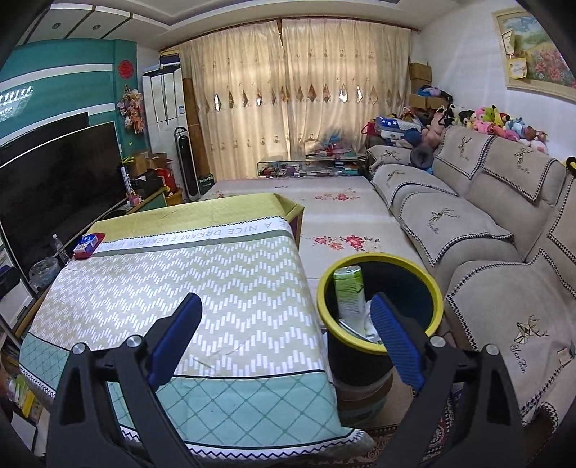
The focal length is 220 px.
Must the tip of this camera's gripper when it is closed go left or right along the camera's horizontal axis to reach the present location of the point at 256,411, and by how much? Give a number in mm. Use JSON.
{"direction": "left", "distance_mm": 31}

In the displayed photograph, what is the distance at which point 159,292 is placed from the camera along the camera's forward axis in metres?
0.318

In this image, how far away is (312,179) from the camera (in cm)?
241.2

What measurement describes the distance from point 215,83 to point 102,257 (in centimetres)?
281.4

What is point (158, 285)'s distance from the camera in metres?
0.331

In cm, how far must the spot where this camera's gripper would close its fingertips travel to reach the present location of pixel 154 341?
8.0

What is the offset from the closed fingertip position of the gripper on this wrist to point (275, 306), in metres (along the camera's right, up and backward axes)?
(-0.014, -0.059, -0.162)

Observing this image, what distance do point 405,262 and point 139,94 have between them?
9.570 feet

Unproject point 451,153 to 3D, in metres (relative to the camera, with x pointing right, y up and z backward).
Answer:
(1.428, 0.712, -1.406)

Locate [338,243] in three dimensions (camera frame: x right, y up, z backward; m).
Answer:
(0.314, -0.046, -1.300)

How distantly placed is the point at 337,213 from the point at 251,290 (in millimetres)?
1422

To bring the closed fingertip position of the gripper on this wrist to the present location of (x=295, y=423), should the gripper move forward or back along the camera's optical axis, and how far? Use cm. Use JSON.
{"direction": "forward", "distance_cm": 2.7}

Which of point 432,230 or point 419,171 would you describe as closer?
point 432,230

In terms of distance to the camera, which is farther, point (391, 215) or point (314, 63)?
point (314, 63)

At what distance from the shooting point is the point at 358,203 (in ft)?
5.823

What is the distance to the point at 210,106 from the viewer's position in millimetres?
2449

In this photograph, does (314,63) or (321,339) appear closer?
(321,339)

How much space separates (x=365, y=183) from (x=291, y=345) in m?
2.245

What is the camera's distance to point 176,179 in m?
2.413

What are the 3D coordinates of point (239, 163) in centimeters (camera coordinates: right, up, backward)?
(-62.5, 98.6, -287.6)

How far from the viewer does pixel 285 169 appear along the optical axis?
2.585 metres

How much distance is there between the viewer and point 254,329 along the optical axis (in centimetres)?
25.9

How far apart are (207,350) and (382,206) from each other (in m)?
1.766

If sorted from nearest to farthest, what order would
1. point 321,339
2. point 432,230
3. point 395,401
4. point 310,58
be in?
point 321,339, point 395,401, point 432,230, point 310,58

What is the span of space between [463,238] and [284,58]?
2.709 m

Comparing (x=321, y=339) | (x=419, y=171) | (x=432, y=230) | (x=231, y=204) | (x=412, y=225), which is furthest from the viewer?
(x=419, y=171)

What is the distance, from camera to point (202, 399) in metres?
0.177
